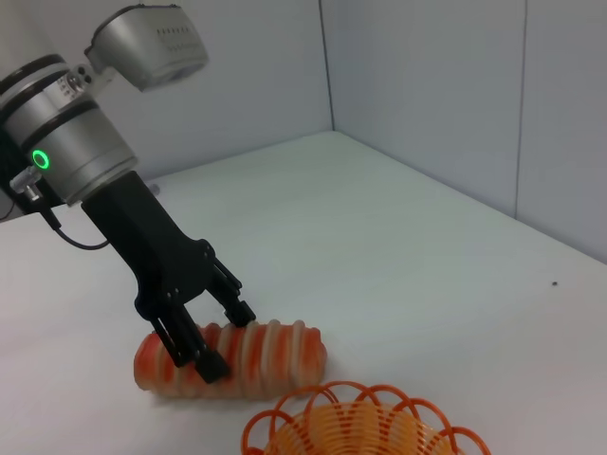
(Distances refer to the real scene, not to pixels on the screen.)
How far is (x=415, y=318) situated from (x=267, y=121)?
0.50 metres

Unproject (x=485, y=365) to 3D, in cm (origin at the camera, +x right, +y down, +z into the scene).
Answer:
(12.8, 10.0, 42.3)

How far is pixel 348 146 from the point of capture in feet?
2.81

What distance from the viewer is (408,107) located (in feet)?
2.35

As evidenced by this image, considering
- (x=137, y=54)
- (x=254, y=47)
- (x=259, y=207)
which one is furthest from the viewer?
(x=254, y=47)

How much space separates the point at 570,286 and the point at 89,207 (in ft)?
1.26

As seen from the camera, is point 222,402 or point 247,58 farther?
point 247,58

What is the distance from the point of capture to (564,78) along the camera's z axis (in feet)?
1.59

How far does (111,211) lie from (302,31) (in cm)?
57.9

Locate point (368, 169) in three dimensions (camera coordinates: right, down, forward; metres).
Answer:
(0.079, -0.080, 0.771)

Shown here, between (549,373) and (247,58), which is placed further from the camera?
(247,58)

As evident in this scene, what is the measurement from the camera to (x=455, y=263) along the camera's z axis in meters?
0.54

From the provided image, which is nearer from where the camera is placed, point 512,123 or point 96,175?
point 96,175

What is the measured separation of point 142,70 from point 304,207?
1.255 feet

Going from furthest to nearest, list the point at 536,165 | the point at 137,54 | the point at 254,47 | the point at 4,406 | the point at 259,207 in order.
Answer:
1. the point at 254,47
2. the point at 259,207
3. the point at 536,165
4. the point at 4,406
5. the point at 137,54

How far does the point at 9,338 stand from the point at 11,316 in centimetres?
4.0

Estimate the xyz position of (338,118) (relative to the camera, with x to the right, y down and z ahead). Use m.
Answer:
(0.045, -0.174, 0.909)

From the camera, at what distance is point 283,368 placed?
1.357 feet

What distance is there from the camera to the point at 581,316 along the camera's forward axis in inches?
17.84

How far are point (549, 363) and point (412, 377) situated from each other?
0.10 m

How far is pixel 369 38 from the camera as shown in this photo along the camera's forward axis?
0.74m

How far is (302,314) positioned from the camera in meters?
0.51

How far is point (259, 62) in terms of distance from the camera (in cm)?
84.0
